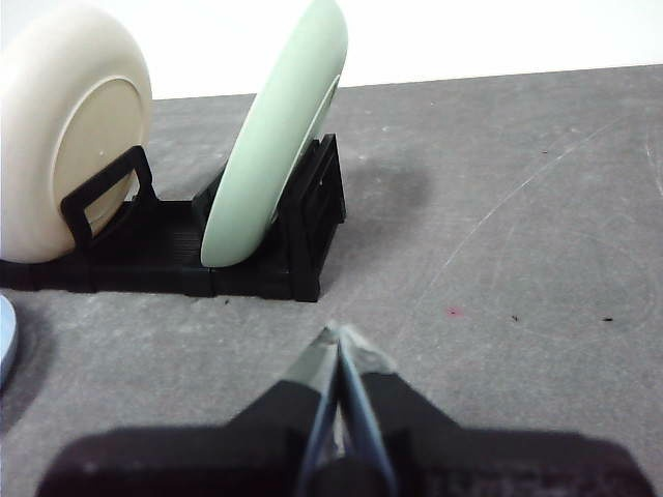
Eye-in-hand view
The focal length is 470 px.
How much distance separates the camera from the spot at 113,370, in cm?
Approximately 29 cm.
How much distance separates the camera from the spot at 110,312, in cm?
Approximately 34 cm.
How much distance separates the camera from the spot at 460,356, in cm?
Approximately 27 cm.
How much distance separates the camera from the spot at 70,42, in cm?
Approximately 29 cm.
